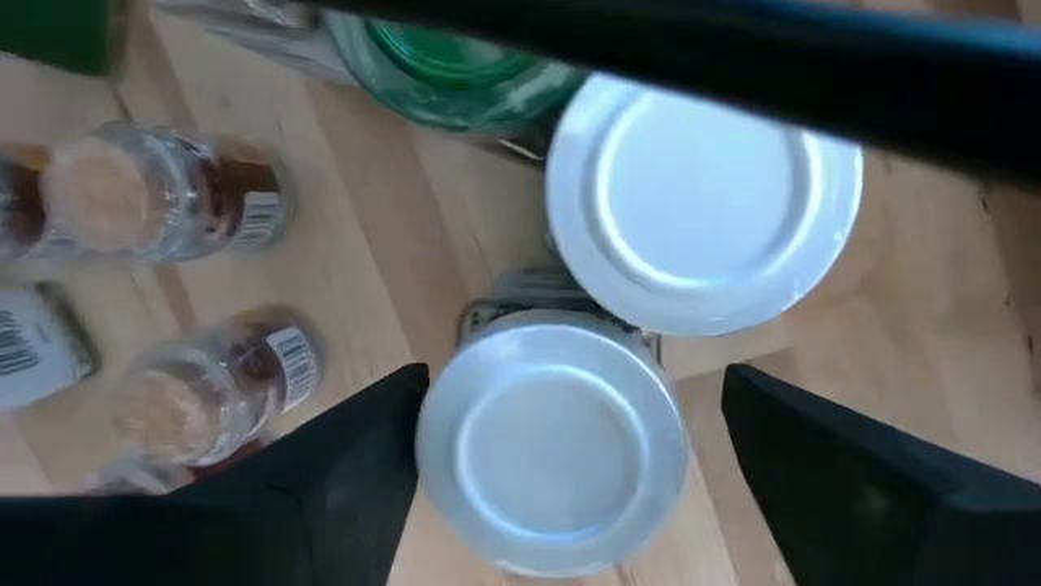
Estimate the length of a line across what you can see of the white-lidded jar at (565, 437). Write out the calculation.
Real size ~ 4.4 cm
Opposite edges: (432, 504), (665, 387)
Size in pixels = sqrt((665 - 432)**2 + (504 - 387)**2) = 261 px
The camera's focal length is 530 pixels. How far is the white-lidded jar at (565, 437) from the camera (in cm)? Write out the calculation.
Depth = focal length * real size / size in pixels = 530 * 4.4 / 261 = 8.9 cm
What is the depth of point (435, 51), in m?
0.078
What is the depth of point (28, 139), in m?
0.199
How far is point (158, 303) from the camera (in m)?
0.206
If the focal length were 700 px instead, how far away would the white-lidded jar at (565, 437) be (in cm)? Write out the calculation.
Depth = focal length * real size / size in pixels = 700 * 4.4 / 261 = 11.8 cm
